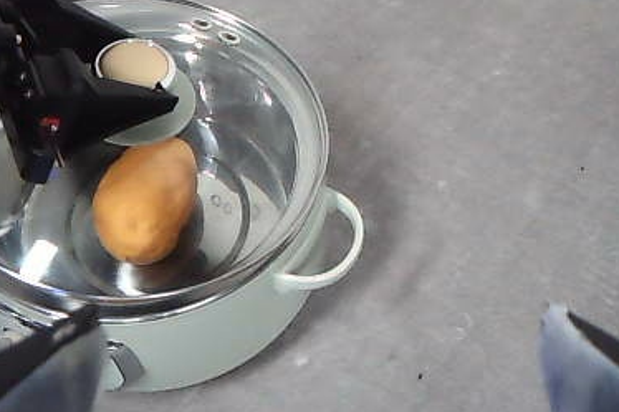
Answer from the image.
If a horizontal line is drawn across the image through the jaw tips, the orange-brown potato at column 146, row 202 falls above it.
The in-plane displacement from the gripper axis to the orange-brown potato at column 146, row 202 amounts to 116 mm to the left and 120 mm down.
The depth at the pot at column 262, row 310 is 465 mm.
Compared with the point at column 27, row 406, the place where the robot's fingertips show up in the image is higher.
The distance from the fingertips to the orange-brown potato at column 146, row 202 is 375 mm.
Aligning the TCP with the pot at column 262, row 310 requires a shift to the left.
